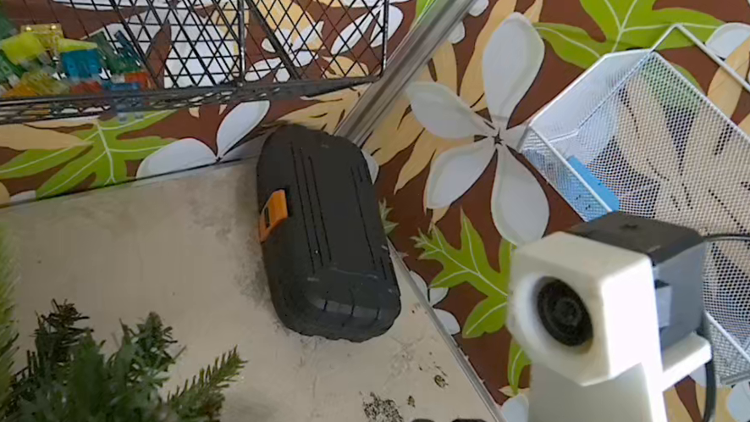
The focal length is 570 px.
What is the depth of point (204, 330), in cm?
56.6
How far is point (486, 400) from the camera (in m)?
0.717
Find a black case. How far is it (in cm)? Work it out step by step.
Location: (329, 266)
Endpoints: (296, 126), (346, 338)
Size in the image = √((346 - 296)² + (338 - 126)²) = 218 px
True size ≈ 25.1 cm
Distance = focal length × true size / size in the image = 570 × 25.1 / 218 = 65.6 cm
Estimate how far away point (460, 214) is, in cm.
77.4
